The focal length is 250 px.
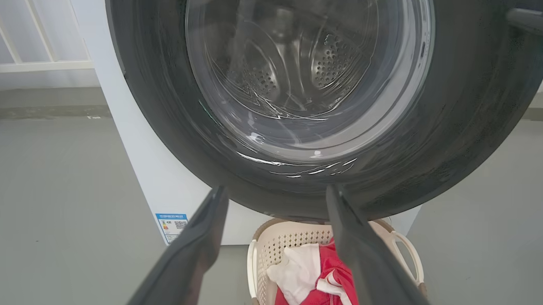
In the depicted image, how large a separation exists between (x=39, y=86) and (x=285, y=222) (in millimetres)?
1411

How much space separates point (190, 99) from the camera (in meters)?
0.389

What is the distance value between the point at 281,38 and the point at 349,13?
103 millimetres

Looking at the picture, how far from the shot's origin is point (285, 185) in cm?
42.9

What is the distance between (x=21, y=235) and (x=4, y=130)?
2.467ft

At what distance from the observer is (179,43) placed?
0.351 m

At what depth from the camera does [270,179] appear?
16.97 inches

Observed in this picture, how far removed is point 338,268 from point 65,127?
1271 mm

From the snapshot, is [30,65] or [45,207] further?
[30,65]

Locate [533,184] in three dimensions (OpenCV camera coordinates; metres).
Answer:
(0.899, 0.110, 0.800)

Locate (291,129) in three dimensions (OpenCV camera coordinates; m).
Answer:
(0.037, -0.041, 0.446)

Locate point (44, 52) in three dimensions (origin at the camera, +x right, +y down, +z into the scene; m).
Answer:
(-0.973, -0.431, 1.047)

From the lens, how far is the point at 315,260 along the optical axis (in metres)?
0.506

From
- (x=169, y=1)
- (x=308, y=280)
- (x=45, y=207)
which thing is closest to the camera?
(x=169, y=1)

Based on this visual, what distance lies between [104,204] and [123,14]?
67.0 cm

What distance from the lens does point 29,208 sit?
2.529 feet

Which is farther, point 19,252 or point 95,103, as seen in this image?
point 95,103

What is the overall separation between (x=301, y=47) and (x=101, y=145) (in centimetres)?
98.1

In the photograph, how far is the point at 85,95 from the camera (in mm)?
1161

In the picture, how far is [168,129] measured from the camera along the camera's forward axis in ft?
1.295

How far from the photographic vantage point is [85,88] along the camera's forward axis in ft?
3.929

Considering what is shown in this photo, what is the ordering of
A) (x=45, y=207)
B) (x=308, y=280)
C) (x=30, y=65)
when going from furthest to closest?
(x=30, y=65) → (x=45, y=207) → (x=308, y=280)

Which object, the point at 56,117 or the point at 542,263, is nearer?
the point at 542,263
